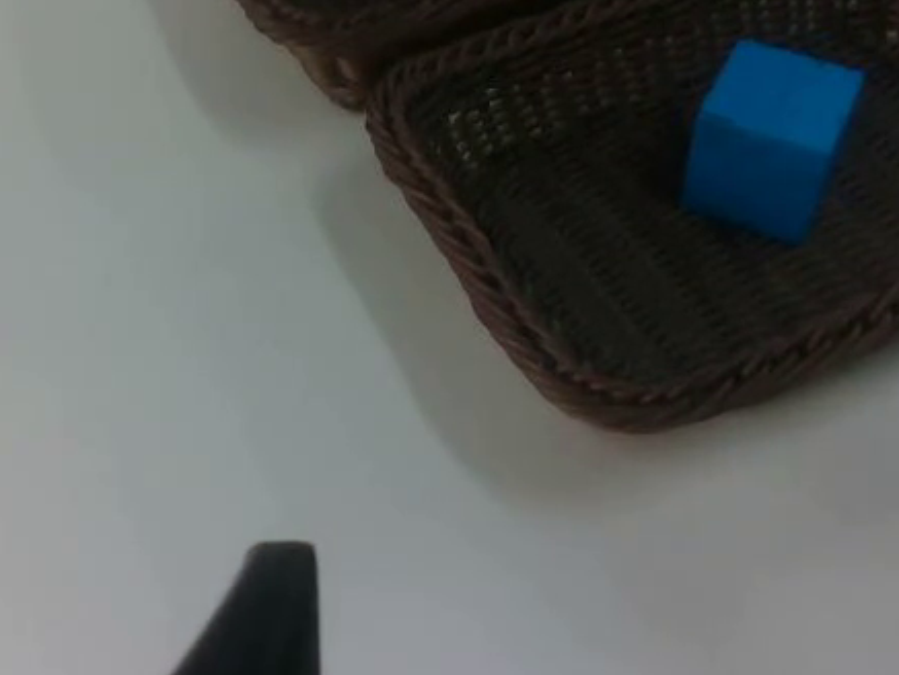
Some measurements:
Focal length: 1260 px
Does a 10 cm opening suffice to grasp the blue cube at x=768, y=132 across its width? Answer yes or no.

Yes

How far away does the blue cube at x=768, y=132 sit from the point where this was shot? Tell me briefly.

From the viewpoint of this photo, the blue cube at x=768, y=132 is 18.3 in away.

